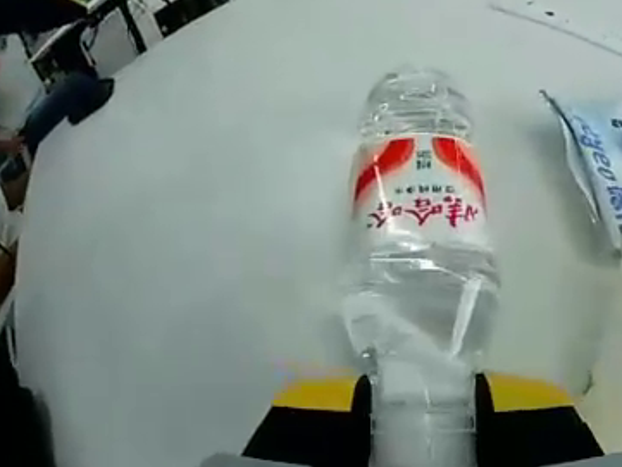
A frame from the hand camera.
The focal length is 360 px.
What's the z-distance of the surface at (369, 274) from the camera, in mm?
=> 117 mm
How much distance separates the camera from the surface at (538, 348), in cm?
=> 12.5 cm
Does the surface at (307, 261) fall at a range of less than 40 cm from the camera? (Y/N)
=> Y
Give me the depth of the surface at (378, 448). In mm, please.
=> 93 mm
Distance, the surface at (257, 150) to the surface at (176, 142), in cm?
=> 10.0 cm
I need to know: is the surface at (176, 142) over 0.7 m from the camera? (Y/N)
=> N
